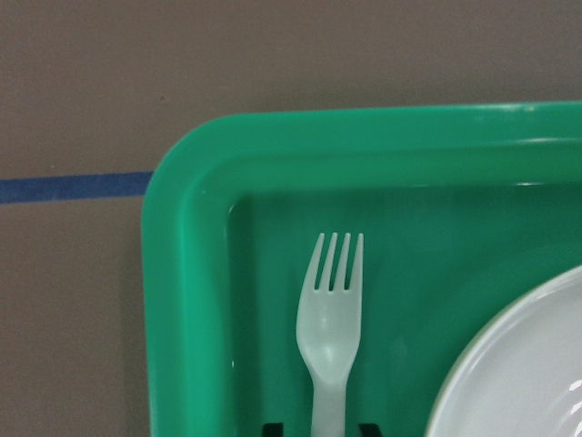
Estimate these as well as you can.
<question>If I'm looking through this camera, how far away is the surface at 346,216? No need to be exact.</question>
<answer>172 mm.</answer>
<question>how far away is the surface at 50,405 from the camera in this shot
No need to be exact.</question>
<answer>172 mm.</answer>
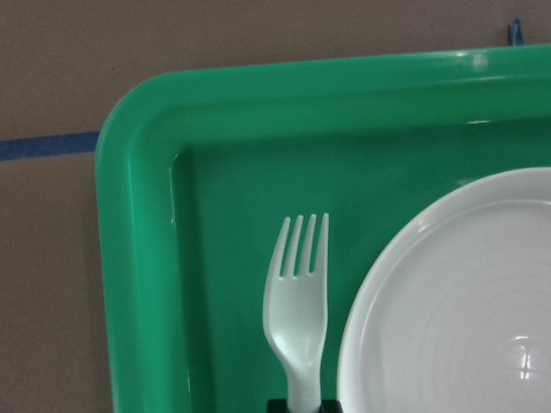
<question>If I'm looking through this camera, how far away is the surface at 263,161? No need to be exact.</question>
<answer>192 mm.</answer>
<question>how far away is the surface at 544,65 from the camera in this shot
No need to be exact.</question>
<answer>164 mm.</answer>
